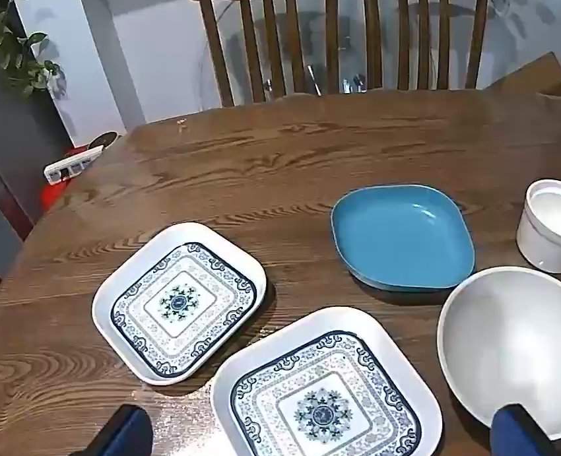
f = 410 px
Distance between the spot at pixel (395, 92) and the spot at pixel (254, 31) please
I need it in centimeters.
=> 66.1 cm
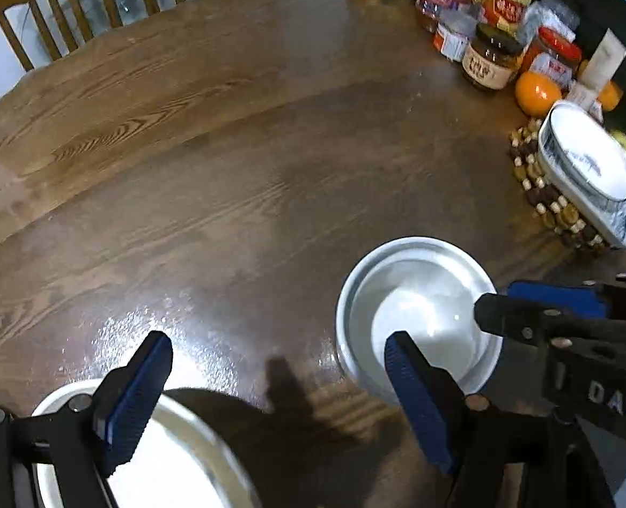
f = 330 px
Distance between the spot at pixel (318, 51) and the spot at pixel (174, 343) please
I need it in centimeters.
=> 32.6 cm
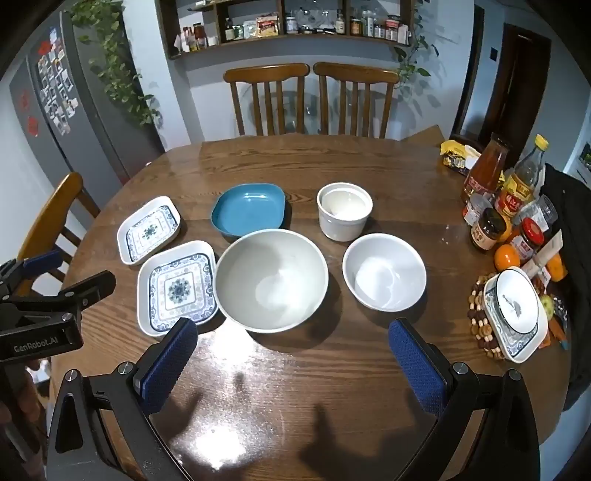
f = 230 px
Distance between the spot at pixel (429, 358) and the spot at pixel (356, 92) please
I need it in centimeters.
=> 126.4 cm
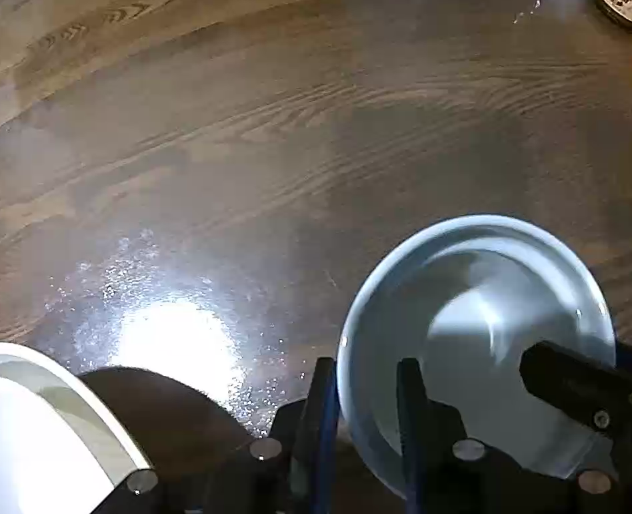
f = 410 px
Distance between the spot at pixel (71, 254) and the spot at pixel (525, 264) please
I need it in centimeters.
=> 19.9 cm
